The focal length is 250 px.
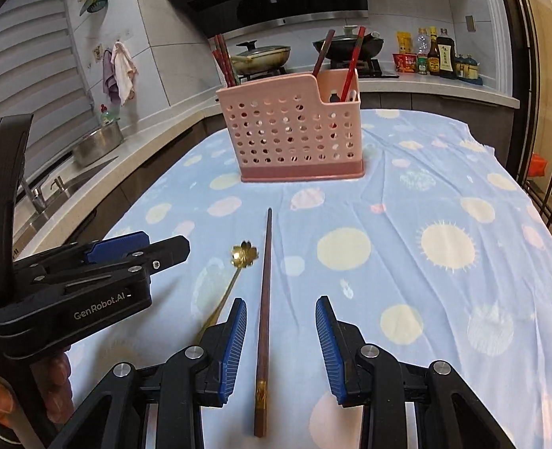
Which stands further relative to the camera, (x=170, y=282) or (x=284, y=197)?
(x=284, y=197)

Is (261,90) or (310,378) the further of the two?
(261,90)

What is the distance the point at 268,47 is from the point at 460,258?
1.13m

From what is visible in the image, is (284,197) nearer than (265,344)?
No

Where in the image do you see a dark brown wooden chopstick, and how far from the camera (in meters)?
(264, 308), 0.191 meters

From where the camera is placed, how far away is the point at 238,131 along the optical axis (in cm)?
32.5

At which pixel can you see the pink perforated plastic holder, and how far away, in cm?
(293,131), 30.0 cm

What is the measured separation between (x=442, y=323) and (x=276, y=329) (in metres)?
0.13

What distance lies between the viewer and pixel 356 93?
0.937ft

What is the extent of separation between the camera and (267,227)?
27.3cm

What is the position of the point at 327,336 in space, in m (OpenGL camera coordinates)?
(0.021, -0.045, -0.091)

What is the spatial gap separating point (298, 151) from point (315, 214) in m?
0.10

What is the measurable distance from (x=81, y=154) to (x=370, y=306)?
3.631ft

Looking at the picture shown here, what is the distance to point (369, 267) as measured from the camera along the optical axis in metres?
0.20

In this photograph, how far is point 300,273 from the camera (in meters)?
0.21

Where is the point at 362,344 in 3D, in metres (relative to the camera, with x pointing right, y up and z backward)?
(0.033, -0.044, -0.080)

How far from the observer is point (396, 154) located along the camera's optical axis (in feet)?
1.16

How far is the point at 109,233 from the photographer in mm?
363

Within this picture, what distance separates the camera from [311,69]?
3.832 ft
